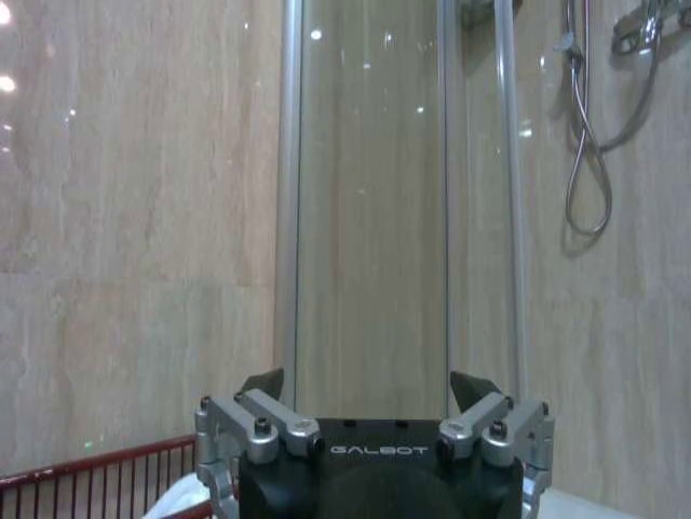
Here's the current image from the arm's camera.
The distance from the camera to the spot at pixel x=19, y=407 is 44.7 cm.
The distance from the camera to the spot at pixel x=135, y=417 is 53.3 cm.
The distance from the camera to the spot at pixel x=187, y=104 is 60.3 cm.
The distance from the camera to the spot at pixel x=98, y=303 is 50.7 cm.
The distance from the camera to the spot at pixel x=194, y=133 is 61.1 cm.
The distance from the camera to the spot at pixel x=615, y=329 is 100.4 cm.
